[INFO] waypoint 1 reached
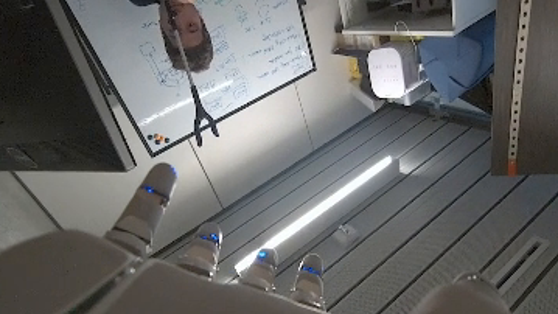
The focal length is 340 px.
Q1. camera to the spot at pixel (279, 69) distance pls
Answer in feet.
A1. 6.4 ft

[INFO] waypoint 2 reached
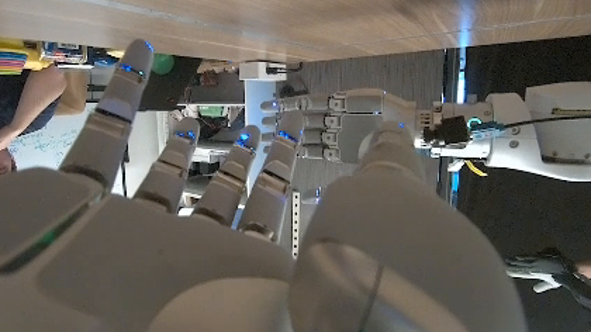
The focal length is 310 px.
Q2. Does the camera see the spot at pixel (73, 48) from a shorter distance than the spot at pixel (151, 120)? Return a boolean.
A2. true

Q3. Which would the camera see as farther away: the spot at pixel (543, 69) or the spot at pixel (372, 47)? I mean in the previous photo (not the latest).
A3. the spot at pixel (372, 47)

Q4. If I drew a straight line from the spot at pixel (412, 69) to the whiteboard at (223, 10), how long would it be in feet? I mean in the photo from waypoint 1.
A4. 3.1 ft

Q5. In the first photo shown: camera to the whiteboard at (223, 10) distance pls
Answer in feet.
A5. 6.0 ft

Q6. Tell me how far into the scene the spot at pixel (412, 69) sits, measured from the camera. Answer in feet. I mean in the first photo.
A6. 5.1 ft

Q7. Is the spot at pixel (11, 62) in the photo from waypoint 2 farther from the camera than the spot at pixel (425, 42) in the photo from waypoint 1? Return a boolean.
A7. false

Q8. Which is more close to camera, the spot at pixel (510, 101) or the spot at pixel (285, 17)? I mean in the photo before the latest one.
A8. the spot at pixel (510, 101)

